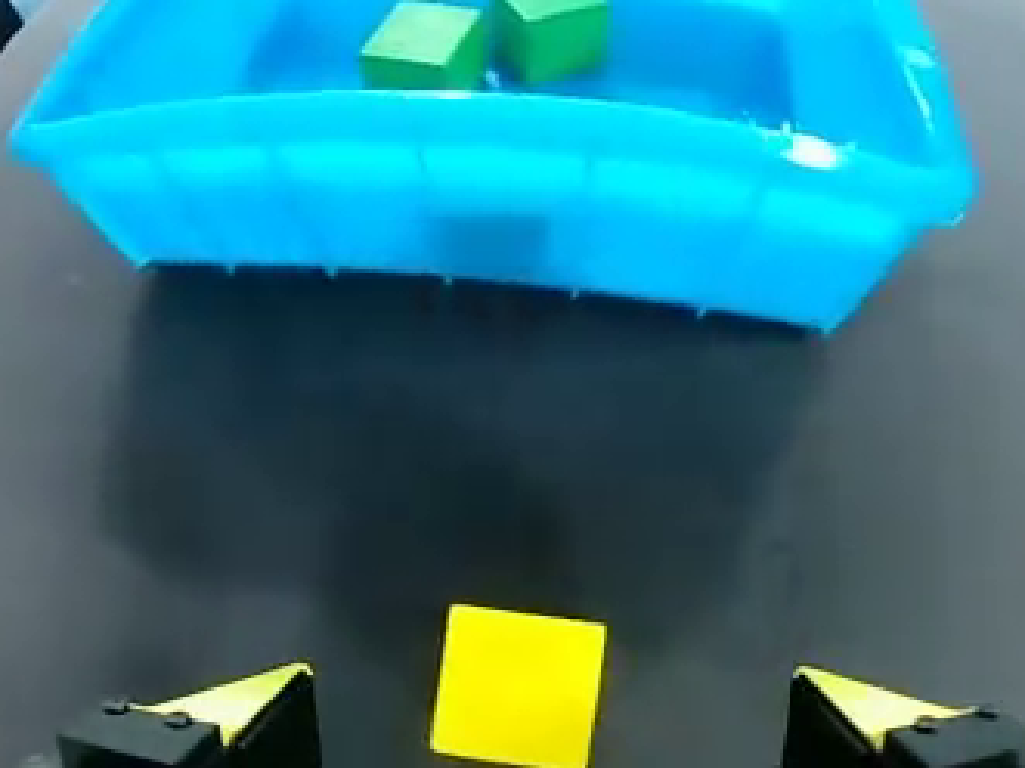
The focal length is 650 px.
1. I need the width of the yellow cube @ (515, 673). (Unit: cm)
3.0
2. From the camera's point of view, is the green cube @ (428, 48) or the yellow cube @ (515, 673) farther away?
green cube
